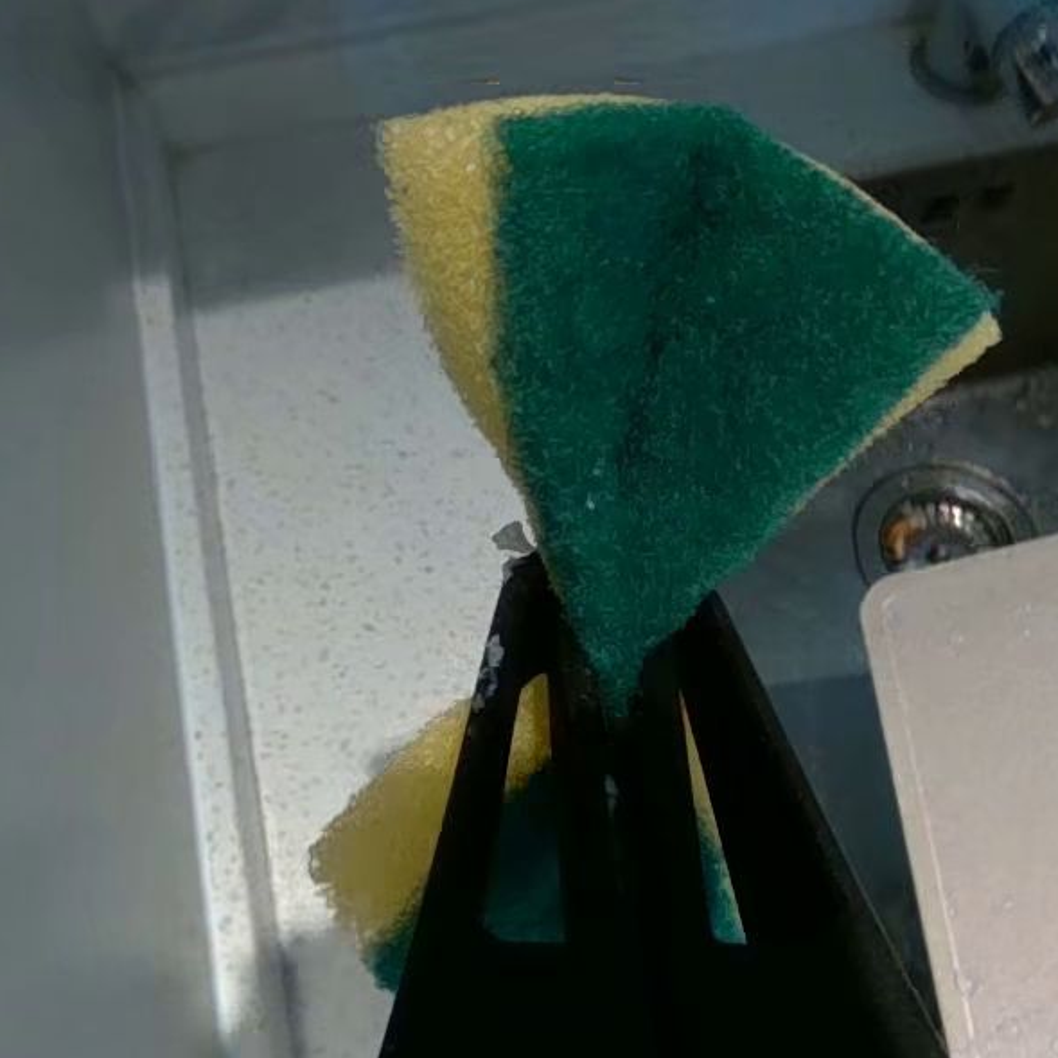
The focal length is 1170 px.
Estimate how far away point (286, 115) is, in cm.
60.5
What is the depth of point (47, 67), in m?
0.48
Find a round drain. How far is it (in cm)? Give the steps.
Location: (942, 511)
Edges: (855, 533), (1013, 494)
Size in the image = sqrt((1013 - 855)**2 + (533 - 494)**2) = 163 px
Real size ~ 10.9 cm
Distance = focal length * real size / size in the image = 1170 * 10.9 / 163 = 78.2 cm
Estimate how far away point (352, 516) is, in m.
0.52
